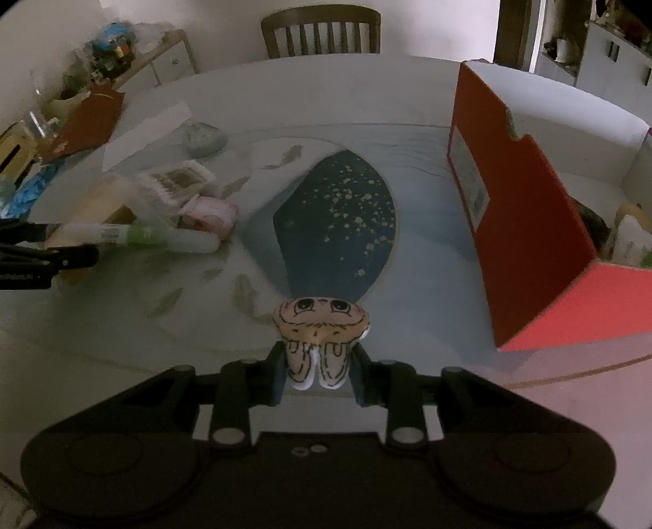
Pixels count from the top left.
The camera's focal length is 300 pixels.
Seen from the camera, which is farther off, the surface at x=199, y=75 or the open red box located at x=530, y=228?
Answer:
surface at x=199, y=75
Can you measure the surface at x=287, y=210 to the open red box located at x=530, y=228, in millimeters?
Answer:
192
How far back is the surface at x=250, y=123 relative to the surface at x=287, y=210, as seen by the camera, in millimeters?
Answer:
91
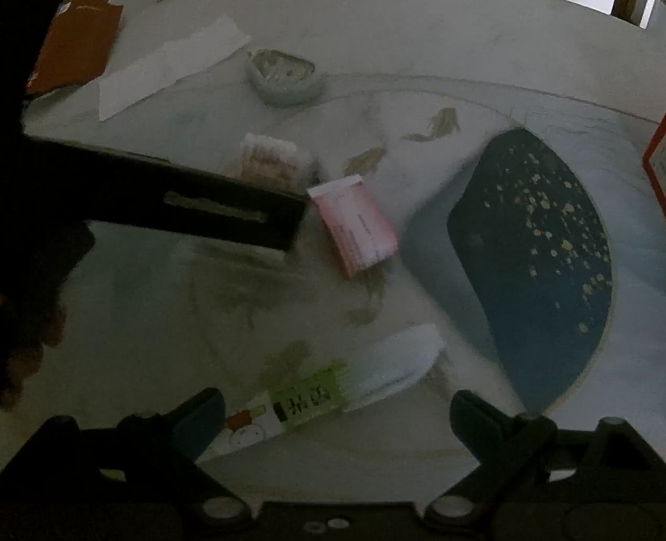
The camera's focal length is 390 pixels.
Seen from the camera, which is farther off, the table located at x=452, y=41 or the surface at x=407, y=157?
Answer:
table located at x=452, y=41
Can you measure the surface at x=90, y=337 to the table located at x=452, y=41, in millimeters?
Answer:
377
How far back is the surface at x=73, y=101 relative to the surface at x=406, y=498, as seen by the camera, in millimeters?
Answer:
209
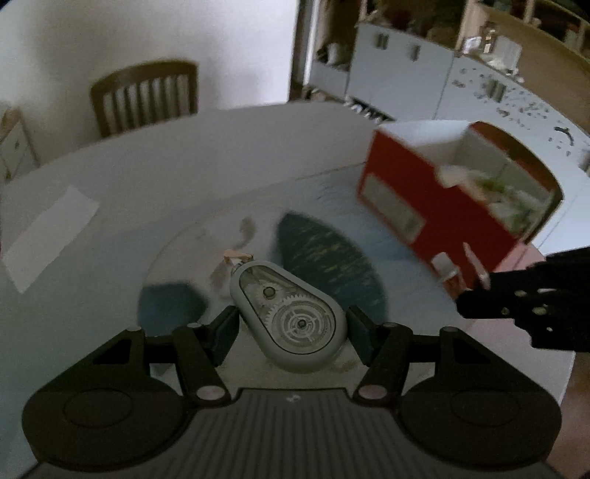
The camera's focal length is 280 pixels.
Seen from the camera, which is farther off, the grey correction tape dispenser located at x=291, y=317 or the red box located at x=435, y=199?
Answer:
red box
Can you measure the grey correction tape dispenser located at x=291, y=317 to the surface at x=324, y=425, in millimeters?
Answer:
96
How far back is the surface at x=188, y=271 relative to the surface at x=375, y=377, as seen by the camera, in millimeters?
Answer:
201
